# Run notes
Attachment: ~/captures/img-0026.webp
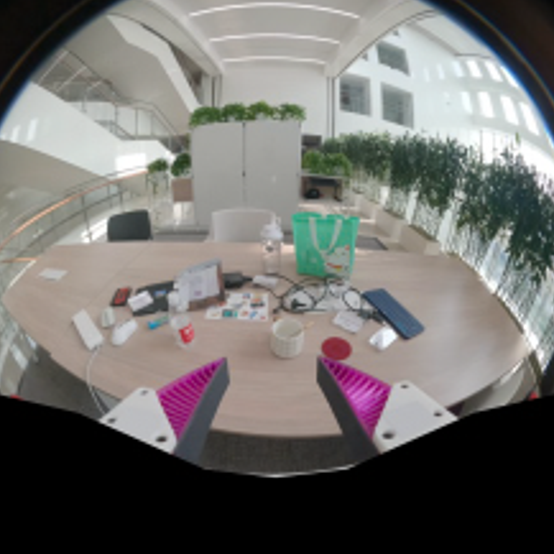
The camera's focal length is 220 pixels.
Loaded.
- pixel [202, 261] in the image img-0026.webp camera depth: 104.2 cm
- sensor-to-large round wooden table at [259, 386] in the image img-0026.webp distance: 50.1 cm
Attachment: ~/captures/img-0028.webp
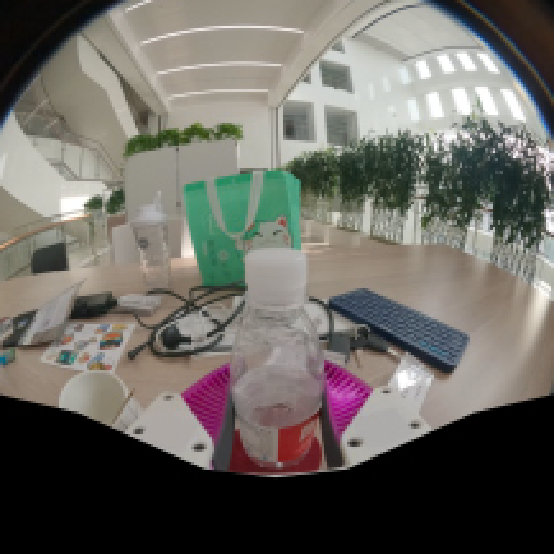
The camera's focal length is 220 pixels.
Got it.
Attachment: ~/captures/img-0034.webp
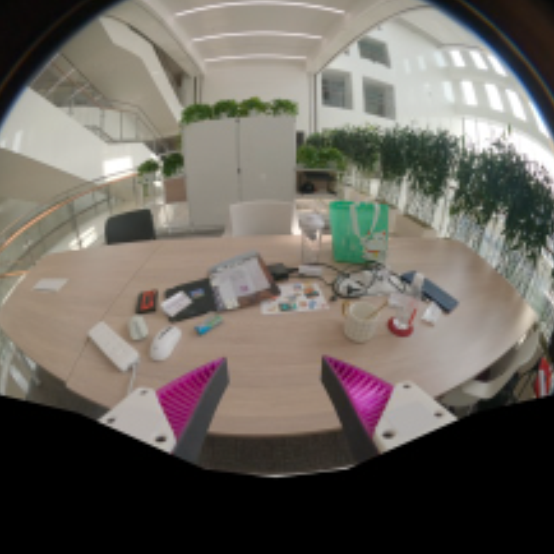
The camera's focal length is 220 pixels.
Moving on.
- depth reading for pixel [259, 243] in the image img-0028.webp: 46.8 cm
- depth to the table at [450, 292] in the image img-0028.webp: 45.4 cm
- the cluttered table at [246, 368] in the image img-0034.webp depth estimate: 48.9 cm
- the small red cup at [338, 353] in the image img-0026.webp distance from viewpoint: 59.2 cm
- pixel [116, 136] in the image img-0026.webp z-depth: 275.8 cm
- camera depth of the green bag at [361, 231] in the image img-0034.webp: 84.1 cm
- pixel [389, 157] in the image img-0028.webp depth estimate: 222.6 cm
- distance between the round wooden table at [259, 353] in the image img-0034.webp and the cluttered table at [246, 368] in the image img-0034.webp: 5.5 cm
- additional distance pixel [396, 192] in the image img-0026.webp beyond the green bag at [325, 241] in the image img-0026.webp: 242.5 cm
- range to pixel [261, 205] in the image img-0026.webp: 308.8 cm
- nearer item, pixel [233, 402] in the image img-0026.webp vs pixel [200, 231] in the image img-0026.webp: Pixel [233, 402] in the image img-0026.webp
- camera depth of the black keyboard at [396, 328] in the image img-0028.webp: 31.3 cm
